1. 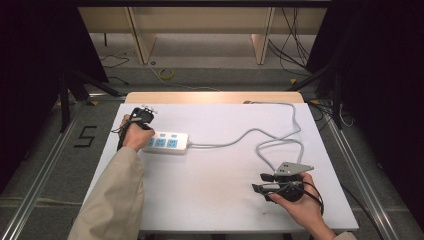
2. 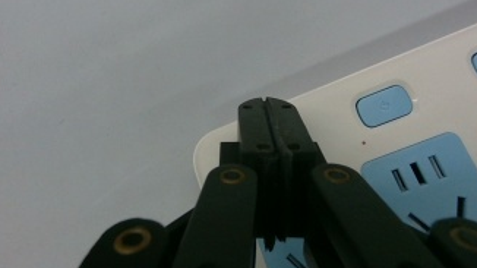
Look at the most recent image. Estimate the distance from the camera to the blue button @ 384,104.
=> About 11.3 centimeters.
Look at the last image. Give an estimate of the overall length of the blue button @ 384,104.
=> That's around 1.9 centimeters.
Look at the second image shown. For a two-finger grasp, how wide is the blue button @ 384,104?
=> I'd say 1.1 centimeters.
